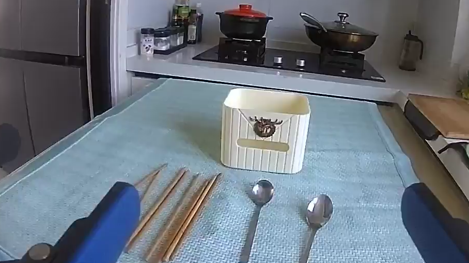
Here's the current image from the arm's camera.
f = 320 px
Hey, how wide's the red-lidded pot? Reply in plain English. Probably around 21 cm.
camera to the metal spoon at (318, 211) distance pls
Reply in plain English. 47 cm or so.
